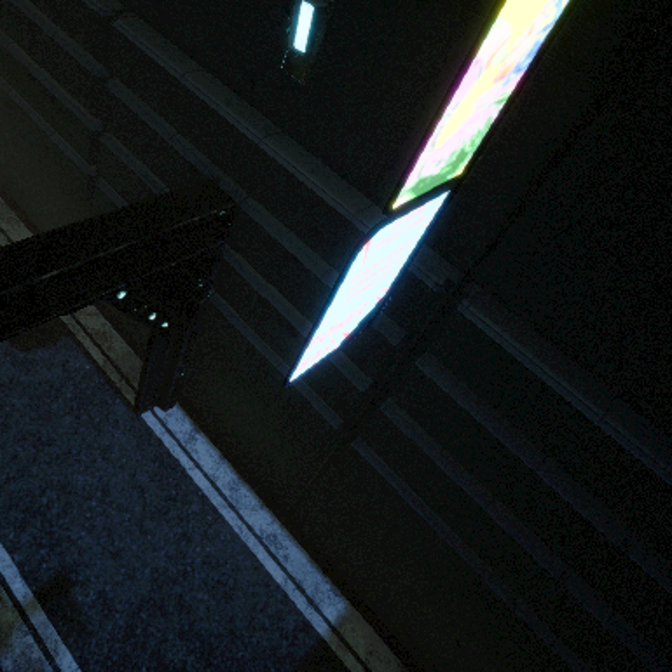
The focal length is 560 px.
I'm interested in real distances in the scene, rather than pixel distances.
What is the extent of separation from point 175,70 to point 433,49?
357 centimetres

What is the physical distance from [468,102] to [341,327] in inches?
95.3

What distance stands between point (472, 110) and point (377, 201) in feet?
7.39

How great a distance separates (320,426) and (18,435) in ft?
16.9

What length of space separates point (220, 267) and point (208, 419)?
3650 millimetres

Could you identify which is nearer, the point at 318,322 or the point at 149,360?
the point at 318,322

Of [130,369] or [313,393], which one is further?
[130,369]

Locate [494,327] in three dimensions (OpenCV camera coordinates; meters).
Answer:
(1.52, -0.12, 5.66)

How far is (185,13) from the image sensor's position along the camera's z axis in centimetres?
636

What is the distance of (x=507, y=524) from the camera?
671 cm

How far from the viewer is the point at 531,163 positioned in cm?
485

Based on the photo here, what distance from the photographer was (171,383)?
9646mm

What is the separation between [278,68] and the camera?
593 cm

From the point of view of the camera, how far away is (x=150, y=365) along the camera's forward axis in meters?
8.95

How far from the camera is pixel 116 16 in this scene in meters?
7.17

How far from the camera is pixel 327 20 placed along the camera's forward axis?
209 inches

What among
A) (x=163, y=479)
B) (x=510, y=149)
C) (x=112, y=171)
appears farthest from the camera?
(x=163, y=479)

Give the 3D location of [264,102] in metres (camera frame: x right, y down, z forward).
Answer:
(-0.85, -2.78, 6.27)

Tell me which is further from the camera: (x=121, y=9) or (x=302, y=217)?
(x=121, y=9)

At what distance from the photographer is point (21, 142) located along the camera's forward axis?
10.5 meters

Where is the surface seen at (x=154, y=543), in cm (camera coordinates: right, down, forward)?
(-287, 319, 895)

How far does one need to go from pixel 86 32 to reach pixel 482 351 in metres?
7.00

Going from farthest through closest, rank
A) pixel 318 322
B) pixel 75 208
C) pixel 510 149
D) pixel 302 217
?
pixel 75 208, pixel 302 217, pixel 510 149, pixel 318 322
